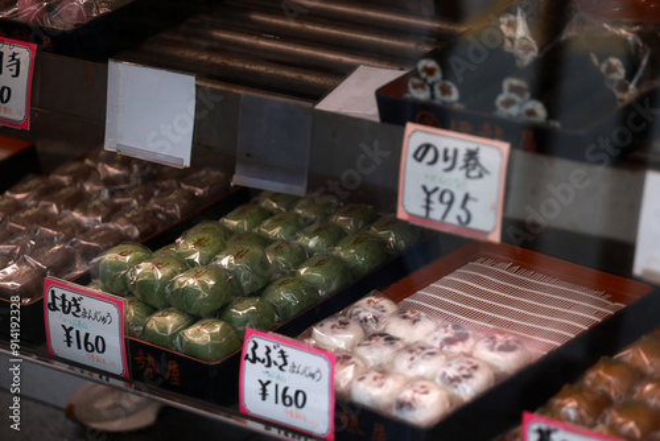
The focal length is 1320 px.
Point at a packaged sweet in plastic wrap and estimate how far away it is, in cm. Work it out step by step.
Location: (201, 291)
Endpoints: (168, 296), (231, 285)
Size in pixels = √((231 - 168)² + (296 - 285)²) = 64 px
Real size ≈ 6.0 cm
Distance from the camera = focal length × real size / size in pixels = 1320 × 6.0 / 64 = 123.8 cm
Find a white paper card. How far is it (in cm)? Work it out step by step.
Location: (151, 114)
Endpoints: (111, 60), (184, 165)
Size in pixels = √((184 - 111)² + (165 - 60)²) = 128 px
Real size ≈ 11.0 cm
Distance from the camera = focal length × real size / size in pixels = 1320 × 11.0 / 128 = 113.4 cm
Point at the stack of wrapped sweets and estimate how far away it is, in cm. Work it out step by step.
Location: (247, 271)
Endpoints: (128, 305), (416, 229)
Size in pixels = √((416 - 128)² + (305 - 229)²) = 298 px
Real size ≈ 29.2 cm
Distance from the camera = focal length × real size / size in pixels = 1320 × 29.2 / 298 = 129.3 cm
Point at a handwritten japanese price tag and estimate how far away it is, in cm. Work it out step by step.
Location: (453, 181)
Endpoints: (404, 140), (500, 222)
Size in pixels = √((500 - 404)² + (222 - 140)²) = 126 px
Real size ≈ 9.4 cm
Distance from the camera = focal length × real size / size in pixels = 1320 × 9.4 / 126 = 98.5 cm
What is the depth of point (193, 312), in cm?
124.5
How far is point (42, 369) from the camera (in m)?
1.251
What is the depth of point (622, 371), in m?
1.099
